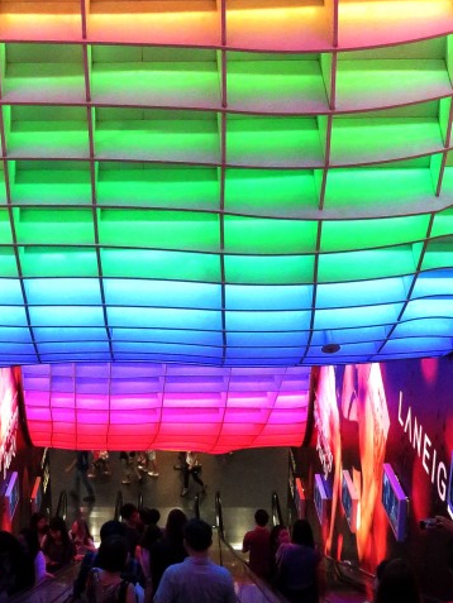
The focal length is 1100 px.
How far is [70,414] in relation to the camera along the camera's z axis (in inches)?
975

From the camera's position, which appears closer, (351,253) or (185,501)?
(351,253)

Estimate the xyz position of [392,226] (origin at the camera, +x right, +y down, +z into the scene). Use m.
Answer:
(1.63, -0.74, 11.00)

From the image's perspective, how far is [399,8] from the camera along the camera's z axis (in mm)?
9053

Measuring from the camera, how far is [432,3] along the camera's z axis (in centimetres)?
904

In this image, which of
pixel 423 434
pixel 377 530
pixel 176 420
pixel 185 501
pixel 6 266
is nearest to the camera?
pixel 6 266

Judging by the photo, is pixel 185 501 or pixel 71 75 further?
pixel 185 501

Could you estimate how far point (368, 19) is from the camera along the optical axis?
355 inches

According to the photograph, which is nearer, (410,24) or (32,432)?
(410,24)

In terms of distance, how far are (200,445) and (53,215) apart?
14835 millimetres

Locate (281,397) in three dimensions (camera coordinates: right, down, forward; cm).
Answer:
(119, 211, 2434)

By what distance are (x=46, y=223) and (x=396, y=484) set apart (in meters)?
6.98

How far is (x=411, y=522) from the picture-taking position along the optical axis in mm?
14591

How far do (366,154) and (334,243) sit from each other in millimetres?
1296

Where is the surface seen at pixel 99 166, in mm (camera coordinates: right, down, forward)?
(-1204, -1283, 10331)

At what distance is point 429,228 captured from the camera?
10.8m

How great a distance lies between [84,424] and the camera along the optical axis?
24.9 metres

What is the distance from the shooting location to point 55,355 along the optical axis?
13.6 meters

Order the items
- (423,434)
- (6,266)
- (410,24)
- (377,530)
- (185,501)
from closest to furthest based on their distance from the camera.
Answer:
(410,24)
(6,266)
(423,434)
(377,530)
(185,501)

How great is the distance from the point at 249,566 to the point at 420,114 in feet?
17.6

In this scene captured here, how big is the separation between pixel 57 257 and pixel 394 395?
21.3ft

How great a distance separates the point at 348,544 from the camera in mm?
19627

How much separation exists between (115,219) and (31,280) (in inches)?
52.1
